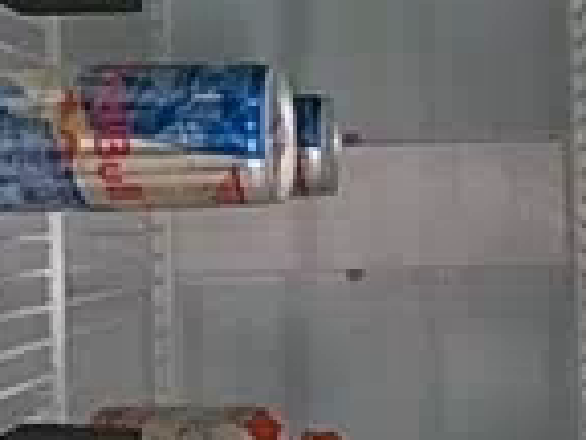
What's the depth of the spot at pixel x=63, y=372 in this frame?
45.2 centimeters.
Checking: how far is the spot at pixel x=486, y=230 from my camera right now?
57.7 centimeters.
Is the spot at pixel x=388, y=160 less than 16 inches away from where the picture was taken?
No.
